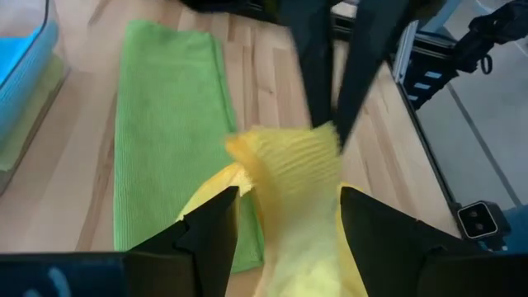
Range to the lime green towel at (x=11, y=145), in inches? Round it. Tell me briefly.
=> Approximately 11 inches.
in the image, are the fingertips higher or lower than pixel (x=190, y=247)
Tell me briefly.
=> In the image, the fingertips appear higher than pixel (x=190, y=247).
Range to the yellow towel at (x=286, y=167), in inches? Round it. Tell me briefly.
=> Approximately 4 inches.
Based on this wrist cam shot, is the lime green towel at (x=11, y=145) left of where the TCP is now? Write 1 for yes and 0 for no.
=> 1
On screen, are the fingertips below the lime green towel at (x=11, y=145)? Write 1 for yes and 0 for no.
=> 1.
